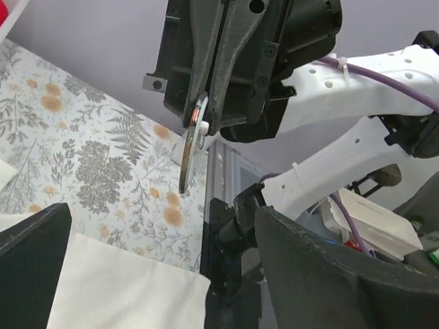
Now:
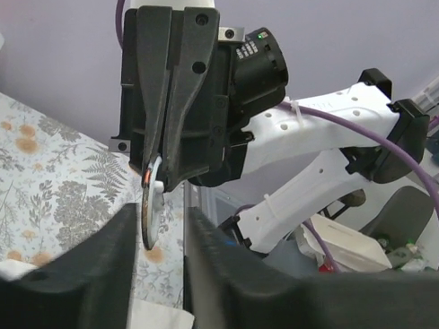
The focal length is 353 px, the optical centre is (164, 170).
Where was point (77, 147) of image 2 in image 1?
[102, 108]
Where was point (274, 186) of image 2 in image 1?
[303, 156]
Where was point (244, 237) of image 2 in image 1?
[267, 204]
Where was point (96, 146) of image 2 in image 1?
[121, 108]
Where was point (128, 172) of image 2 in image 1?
[152, 136]
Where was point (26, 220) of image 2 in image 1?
[48, 176]
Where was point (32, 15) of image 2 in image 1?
out of view
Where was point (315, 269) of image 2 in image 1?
[340, 245]
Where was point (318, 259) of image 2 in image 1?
[343, 235]
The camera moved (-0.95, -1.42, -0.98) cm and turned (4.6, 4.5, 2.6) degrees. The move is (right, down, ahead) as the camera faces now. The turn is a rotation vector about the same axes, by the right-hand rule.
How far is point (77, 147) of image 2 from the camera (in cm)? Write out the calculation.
In image 1: (102, 108)
Lens distortion: small
Without the rotation = (102, 108) rotated by (-4.6, -4.5, -2.6) degrees = (72, 140)
Parallax in y = 140 - 147 = -7 px, too small to triangulate
Depth: about 71.8 cm
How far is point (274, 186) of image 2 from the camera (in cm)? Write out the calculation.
In image 1: (303, 156)
Lens distortion: small
Without the rotation = (303, 156) rotated by (-4.6, -4.5, -2.6) degrees = (272, 179)
Parallax in y = 179 - 186 = -7 px, too small to triangulate
Depth: about 90.4 cm
